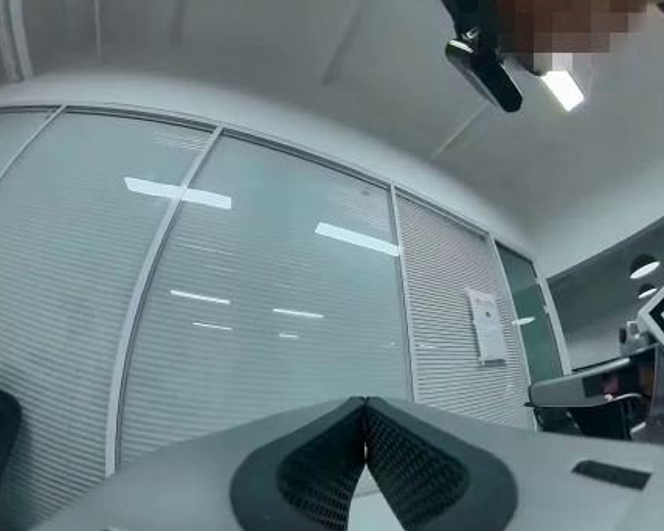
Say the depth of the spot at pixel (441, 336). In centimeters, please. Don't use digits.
one hundred eight centimetres

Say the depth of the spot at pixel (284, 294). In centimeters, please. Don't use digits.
eighty-nine centimetres

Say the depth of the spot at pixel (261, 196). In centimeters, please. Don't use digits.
one hundred seven centimetres

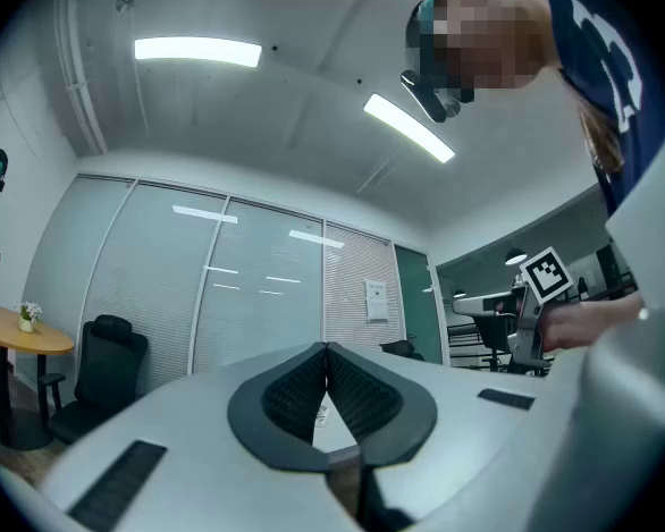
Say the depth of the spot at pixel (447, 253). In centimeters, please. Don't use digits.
two hundred seventy-three centimetres

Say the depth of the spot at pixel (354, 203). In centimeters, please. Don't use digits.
two hundred thirty-seven centimetres

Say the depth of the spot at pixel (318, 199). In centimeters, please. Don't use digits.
two hundred six centimetres

